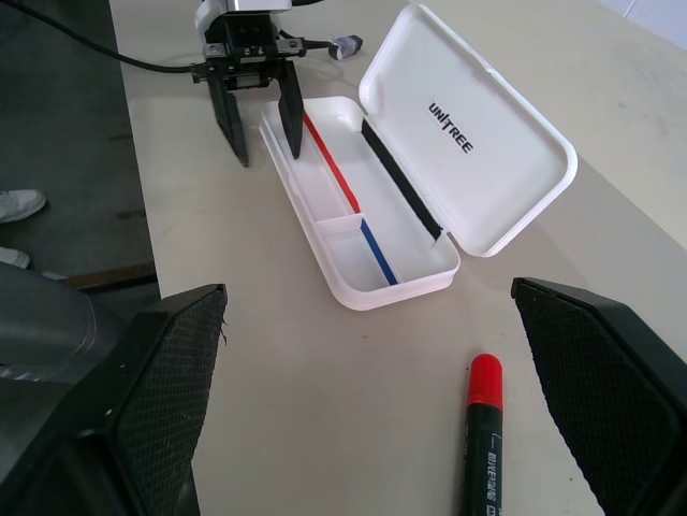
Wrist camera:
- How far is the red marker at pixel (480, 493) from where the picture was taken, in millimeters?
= 190
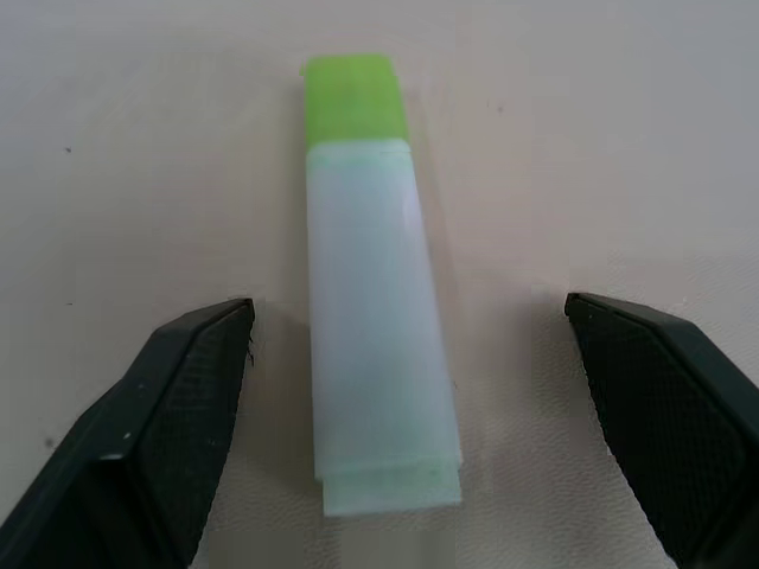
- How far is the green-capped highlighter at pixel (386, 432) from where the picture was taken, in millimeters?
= 83
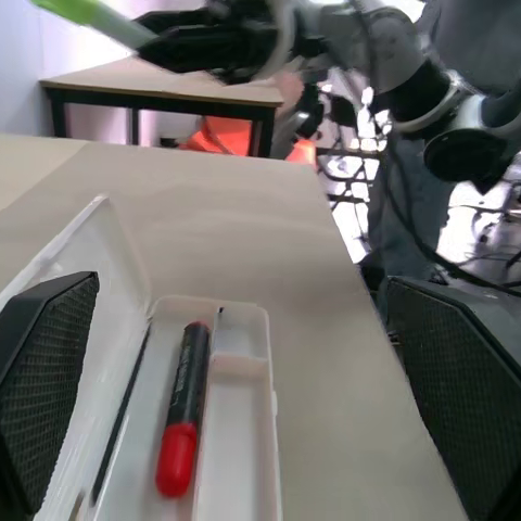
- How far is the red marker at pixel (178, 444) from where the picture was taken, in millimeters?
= 206
